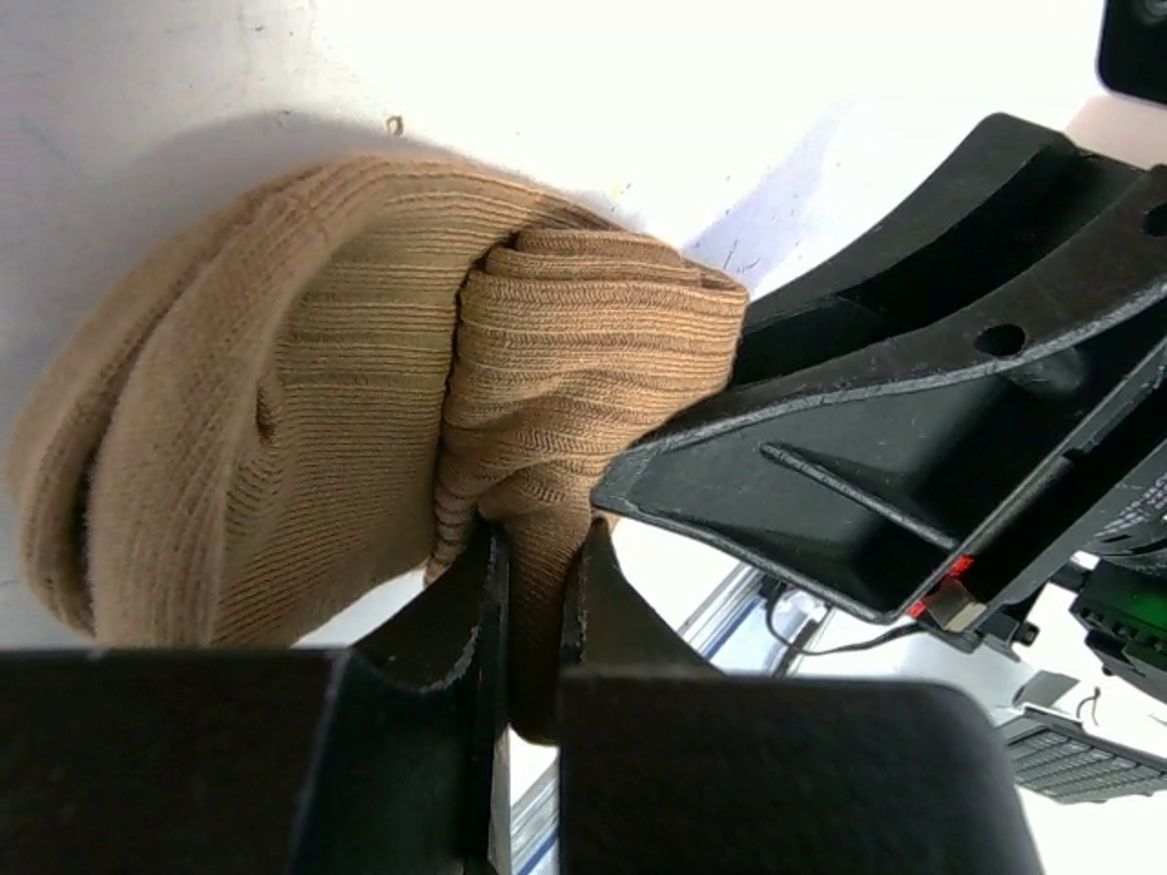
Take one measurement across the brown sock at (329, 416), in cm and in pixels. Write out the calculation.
True span ≈ 7.5 cm
Opposite edges: (100, 304), (581, 541)
Span in the image = sqrt((581 - 100)^2 + (541 - 304)^2) = 536 px
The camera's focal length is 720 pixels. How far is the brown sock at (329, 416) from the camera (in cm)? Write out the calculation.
Distance = focal length * true span / span in the image = 720 * 7.5 / 536 = 10.1 cm
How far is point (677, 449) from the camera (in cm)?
13.3
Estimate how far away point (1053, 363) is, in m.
0.129
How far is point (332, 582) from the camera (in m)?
0.119
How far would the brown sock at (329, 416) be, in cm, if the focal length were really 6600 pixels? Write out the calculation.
Distance = focal length * true span / span in the image = 6600 * 7.5 / 536 = 92.4 cm
